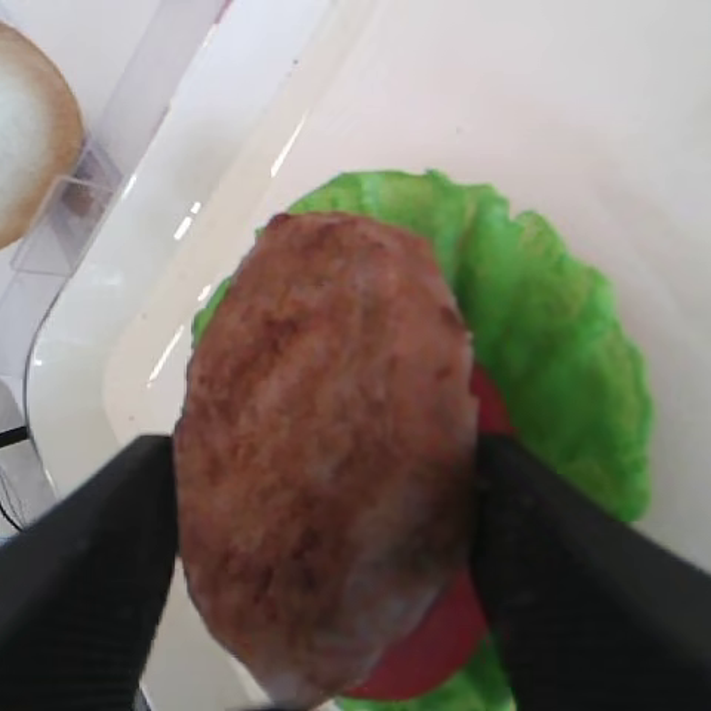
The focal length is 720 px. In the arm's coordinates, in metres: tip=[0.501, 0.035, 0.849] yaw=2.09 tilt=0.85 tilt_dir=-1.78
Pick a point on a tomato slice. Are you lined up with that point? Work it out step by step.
Tomato slice: pixel (419, 662)
Where the gripper would land if it went straight down: (321, 481)
Offset right in the picture ≈ 0.006 m
Offset up in the picture ≈ -0.032 m
Picture right, in the arm's axes = (cos(yaw), sin(yaw)) = (cos(2.09), sin(2.09)) = (-0.496, 0.868)
Picture up, in the arm's axes = (-sin(yaw), cos(yaw)) = (-0.868, -0.496)
Move = offset right × picture right + offset up × picture up = 0.006 × (-0.496, 0.868) + (-0.032) × (-0.868, -0.496) = (0.025, 0.021) m
Goal = tip + move = (0.501, 0.035) + (0.025, 0.021) = (0.526, 0.056) m
Length of the move = √(0.025² + 0.021²) = 0.033 m
Lined up (within 0.02 m)? 0.033 ≥ 0.02, so no
